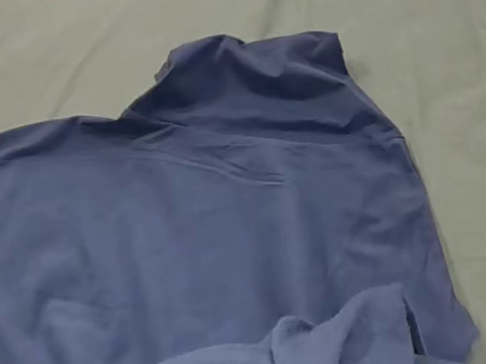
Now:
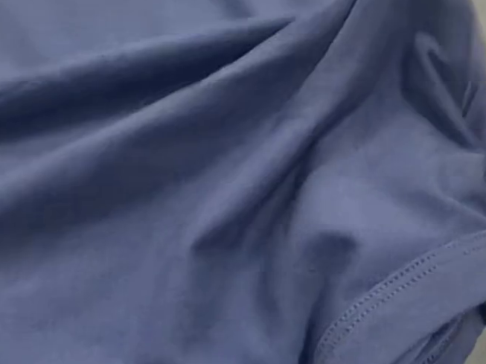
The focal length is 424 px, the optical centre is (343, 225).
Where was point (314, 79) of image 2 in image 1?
out of view
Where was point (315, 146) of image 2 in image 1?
out of view
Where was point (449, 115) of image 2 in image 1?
out of view
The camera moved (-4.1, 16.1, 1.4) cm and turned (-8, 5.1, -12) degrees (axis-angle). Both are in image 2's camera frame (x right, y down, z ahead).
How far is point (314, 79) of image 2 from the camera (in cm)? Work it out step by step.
Same point in image 1: out of view, so can't triangulate
Depth by eye ≈ 15.6 cm
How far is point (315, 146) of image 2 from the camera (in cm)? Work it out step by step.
Same point in image 1: out of view, so can't triangulate
Depth by eye ≈ 15.0 cm
